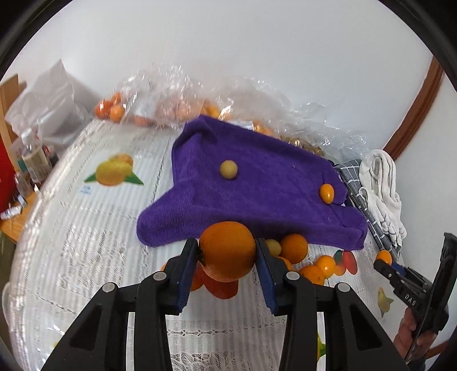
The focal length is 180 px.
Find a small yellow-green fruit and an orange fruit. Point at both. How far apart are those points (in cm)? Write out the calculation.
Small yellow-green fruit: at (228, 169), depth ≈ 24.6 cm
Orange fruit: at (226, 251), depth ≈ 9.9 cm
Gap in the image plane ≈ 7.2 cm
Depth gap = 24.6 - 9.9 = 14.7 cm
Distance = sqrt(gap in the image plane^2 + depth gap^2) = sqrt(7.2^2 + 14.7^2) = 16.4 cm
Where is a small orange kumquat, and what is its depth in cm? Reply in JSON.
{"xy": [327, 193], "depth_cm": 30.3}
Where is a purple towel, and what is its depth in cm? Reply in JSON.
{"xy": [256, 197], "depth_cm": 25.8}
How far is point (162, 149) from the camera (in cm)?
26.2
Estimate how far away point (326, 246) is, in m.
0.247
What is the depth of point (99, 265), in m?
0.132
